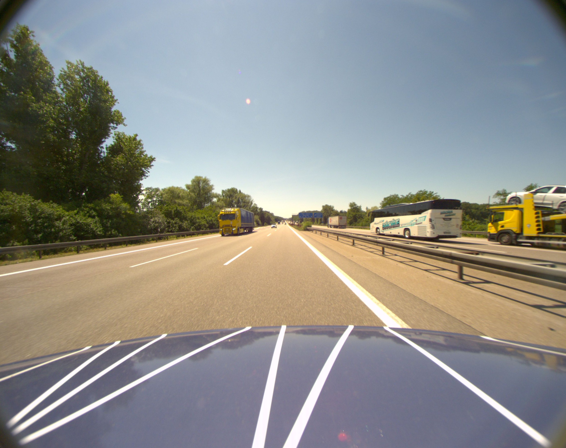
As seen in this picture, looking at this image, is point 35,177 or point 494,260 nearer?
point 494,260

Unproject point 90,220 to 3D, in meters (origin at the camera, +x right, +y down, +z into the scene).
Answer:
(-16.14, -0.49, 16.58)

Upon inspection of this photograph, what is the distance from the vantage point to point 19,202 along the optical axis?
12463mm

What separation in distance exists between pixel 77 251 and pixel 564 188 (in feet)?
99.9

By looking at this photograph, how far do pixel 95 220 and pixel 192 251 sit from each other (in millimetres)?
10999

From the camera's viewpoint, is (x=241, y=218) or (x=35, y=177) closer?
(x=35, y=177)

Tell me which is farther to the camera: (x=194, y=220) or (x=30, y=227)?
(x=194, y=220)

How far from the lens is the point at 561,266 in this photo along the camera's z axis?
7367mm

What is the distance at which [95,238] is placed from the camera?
16444 mm

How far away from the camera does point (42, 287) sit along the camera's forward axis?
5.95 metres

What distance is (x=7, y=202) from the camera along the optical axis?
1256cm

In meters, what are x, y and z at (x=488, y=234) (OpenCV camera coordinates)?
(13.67, 0.52, 13.29)

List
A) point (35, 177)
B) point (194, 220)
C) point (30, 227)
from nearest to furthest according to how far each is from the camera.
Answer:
1. point (30, 227)
2. point (35, 177)
3. point (194, 220)

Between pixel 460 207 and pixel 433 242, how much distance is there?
13.4ft

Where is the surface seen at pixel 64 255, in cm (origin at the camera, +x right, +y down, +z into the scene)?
(-1400, 188, 1269)

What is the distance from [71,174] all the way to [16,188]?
12.5ft

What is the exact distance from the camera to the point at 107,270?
7951mm

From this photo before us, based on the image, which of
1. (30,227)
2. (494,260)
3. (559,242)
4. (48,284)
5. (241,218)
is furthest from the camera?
(241,218)

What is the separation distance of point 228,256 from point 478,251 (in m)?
14.4

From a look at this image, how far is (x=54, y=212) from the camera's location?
14110 mm

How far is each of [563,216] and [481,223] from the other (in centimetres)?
343

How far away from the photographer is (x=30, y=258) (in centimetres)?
1204

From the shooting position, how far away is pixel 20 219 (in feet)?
40.2
